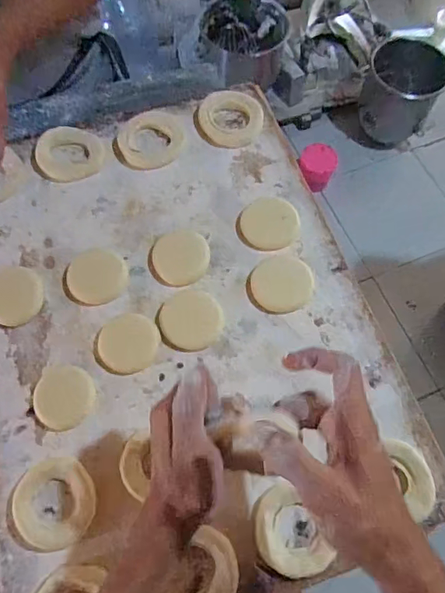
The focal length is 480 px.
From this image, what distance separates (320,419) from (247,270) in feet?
0.809

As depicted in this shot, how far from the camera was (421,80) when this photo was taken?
169.1cm

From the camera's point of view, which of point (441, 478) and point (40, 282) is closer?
point (441, 478)

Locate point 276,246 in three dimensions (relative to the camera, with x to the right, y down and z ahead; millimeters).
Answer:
(62, -58, 546)

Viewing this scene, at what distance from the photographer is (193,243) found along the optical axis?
54.6cm

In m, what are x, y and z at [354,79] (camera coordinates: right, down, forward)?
(0.495, -0.813, 1.782)

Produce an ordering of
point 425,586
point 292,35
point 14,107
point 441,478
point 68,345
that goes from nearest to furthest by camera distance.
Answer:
point 425,586, point 441,478, point 68,345, point 14,107, point 292,35

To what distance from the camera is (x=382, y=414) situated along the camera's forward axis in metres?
0.470

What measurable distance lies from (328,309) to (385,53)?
1544 millimetres

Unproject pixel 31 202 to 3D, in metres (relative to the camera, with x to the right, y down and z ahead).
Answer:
(-0.230, -0.113, 0.572)

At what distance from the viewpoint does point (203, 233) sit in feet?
1.812

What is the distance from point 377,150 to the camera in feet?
6.004

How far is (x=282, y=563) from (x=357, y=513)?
0.180m

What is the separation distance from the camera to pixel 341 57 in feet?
6.505

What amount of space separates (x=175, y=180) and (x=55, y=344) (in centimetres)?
24.1

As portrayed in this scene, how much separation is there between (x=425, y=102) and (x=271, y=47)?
0.587m

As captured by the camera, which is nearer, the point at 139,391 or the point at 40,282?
the point at 139,391

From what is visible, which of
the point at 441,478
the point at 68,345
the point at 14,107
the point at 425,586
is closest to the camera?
the point at 425,586

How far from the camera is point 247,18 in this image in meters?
1.657

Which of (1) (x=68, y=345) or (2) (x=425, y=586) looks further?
(1) (x=68, y=345)

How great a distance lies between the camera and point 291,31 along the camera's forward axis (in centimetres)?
168.1

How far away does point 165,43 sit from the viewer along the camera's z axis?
1.693 m

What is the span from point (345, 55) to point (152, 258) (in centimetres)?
182.6
